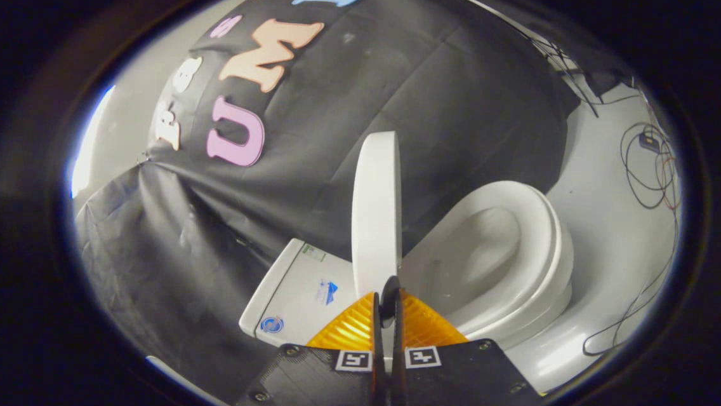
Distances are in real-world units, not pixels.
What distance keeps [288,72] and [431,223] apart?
32.14 inches

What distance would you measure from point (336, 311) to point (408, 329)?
0.39 m

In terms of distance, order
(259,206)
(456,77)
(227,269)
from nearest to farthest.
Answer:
(456,77) < (227,269) < (259,206)

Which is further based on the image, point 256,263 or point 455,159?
point 256,263

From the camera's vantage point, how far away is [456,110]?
0.51m

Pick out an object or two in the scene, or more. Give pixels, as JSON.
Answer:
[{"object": "raised toilet lid", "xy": [376, 206]}, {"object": "seat", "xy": [530, 244]}]

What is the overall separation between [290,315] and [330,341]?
1.162 ft

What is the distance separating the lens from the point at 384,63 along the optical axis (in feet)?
1.60

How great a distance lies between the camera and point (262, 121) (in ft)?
2.23

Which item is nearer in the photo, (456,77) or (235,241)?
(456,77)

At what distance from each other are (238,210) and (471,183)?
95.3 cm

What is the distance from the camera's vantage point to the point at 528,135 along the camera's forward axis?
473 millimetres

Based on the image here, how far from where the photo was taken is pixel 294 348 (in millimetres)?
64

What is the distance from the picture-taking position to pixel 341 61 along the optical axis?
511 millimetres

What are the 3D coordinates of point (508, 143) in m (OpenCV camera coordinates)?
(0.453, -0.224, 0.510)

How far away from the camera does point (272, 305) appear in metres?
0.35

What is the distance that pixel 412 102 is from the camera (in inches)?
20.90

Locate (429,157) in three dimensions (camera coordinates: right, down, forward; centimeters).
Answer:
(21.0, -16.4, 60.2)
